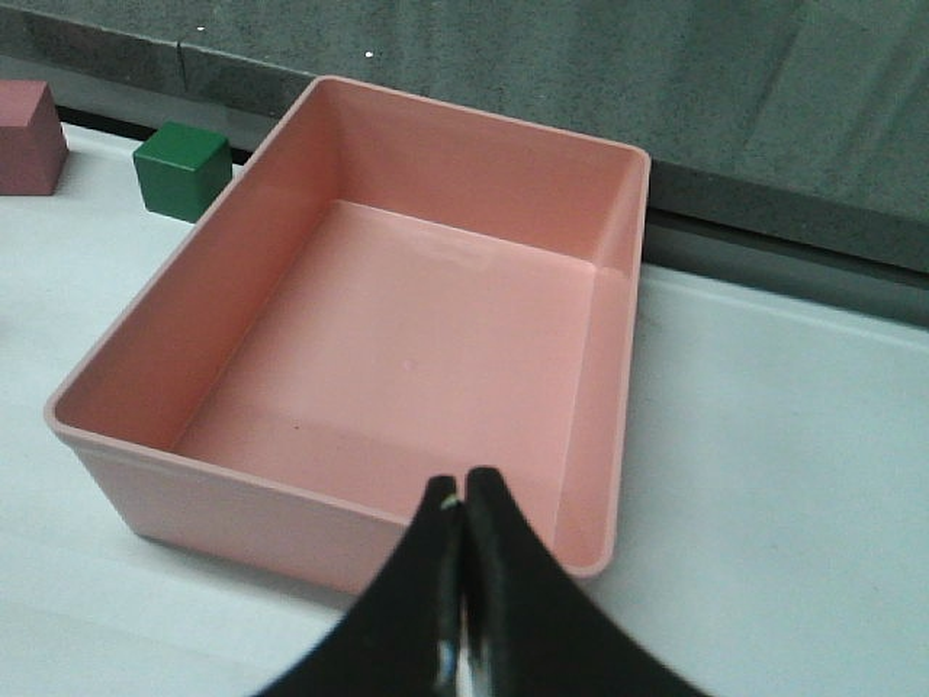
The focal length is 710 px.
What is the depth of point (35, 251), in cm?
48.2
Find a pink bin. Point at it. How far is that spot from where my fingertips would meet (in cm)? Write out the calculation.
Where the fingertips would meet: at (474, 526), depth ≈ 11.7 cm
Pink bin: at (398, 305), depth ≈ 48.7 cm
Forward = object depth − fingertip depth = 48.7 − 11.7 = 37.0 cm
Right of the fingertips ≈ -5.0 cm
Down from the fingertips ≈ -5.1 cm
Distance = √(forward² + right² + down²) = √(37.0² + (-5.0)² + (-5.1)²) = 37.7 cm
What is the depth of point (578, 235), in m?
0.53
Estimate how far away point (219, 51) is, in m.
0.51
